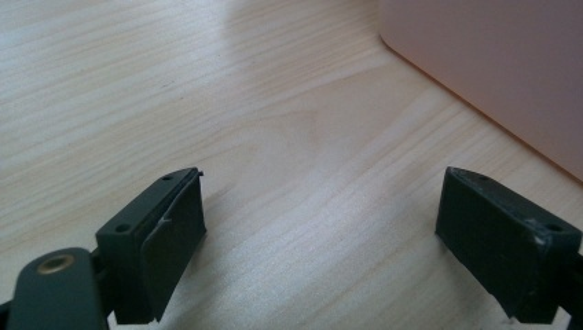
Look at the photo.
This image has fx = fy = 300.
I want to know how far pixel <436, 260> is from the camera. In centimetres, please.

9.8

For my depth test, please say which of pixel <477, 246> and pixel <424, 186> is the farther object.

pixel <424, 186>

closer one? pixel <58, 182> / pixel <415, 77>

pixel <58, 182>

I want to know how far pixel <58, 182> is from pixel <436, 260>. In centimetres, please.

13.7

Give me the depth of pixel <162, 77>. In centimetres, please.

13.6

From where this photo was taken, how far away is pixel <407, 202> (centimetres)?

10.8

